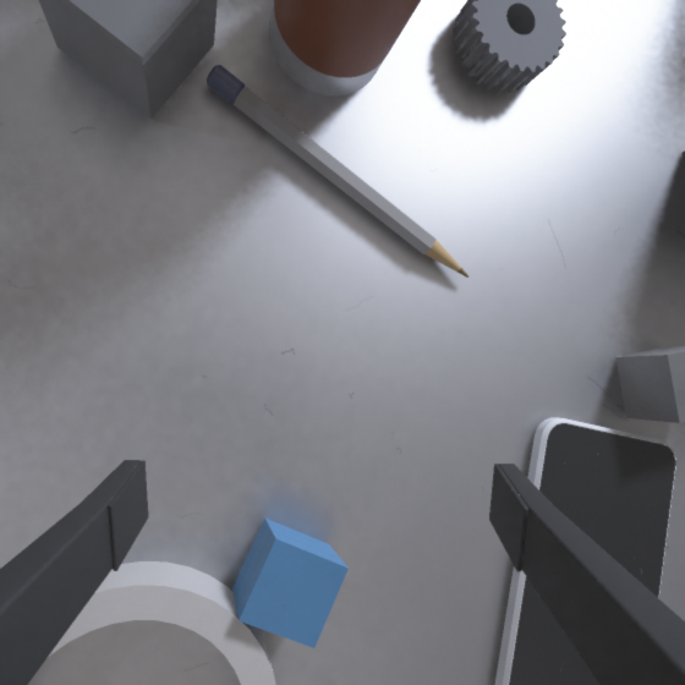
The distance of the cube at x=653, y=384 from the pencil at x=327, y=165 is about 172 millimeters.
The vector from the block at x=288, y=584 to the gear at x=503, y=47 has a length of 231 millimeters.
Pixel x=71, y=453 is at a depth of 197 millimeters.
